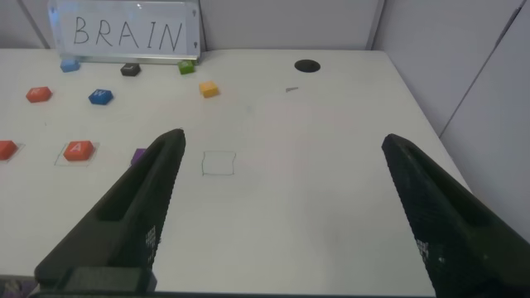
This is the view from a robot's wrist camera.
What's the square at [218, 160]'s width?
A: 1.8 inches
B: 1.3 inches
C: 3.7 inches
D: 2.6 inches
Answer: A
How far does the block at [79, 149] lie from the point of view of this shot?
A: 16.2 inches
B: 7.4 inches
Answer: A
